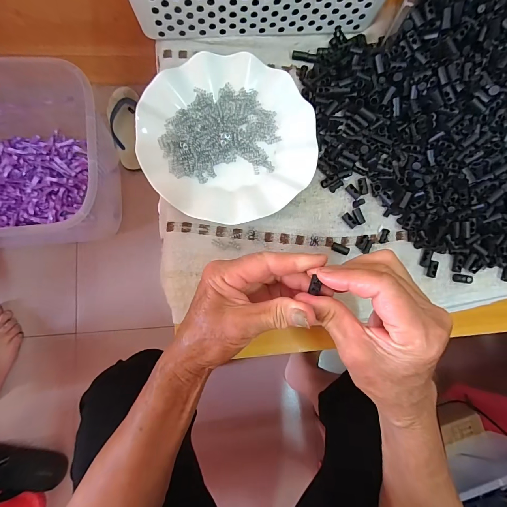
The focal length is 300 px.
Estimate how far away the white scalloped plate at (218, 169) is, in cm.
32.0
